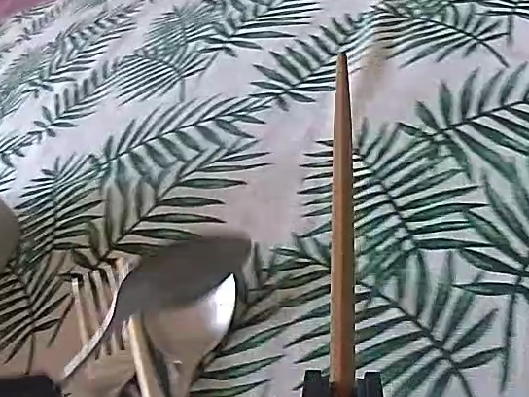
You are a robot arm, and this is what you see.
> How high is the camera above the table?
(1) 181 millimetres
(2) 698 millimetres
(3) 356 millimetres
(1) 181 millimetres
